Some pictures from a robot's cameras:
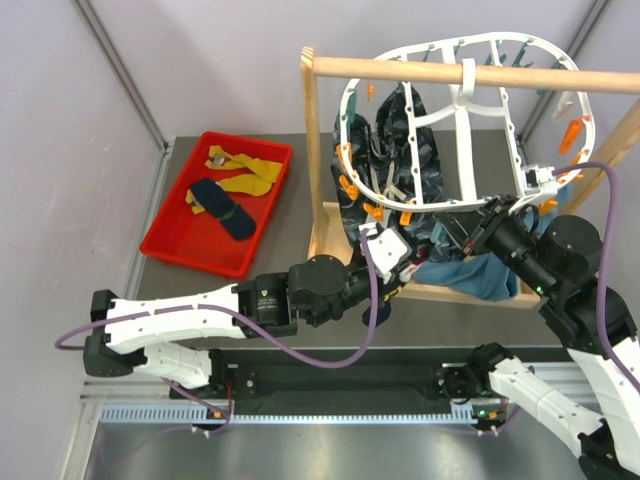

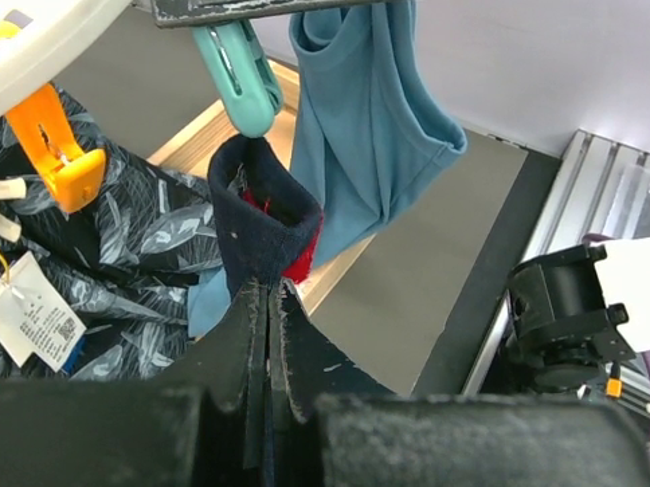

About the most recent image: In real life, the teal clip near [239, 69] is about 34 mm long.
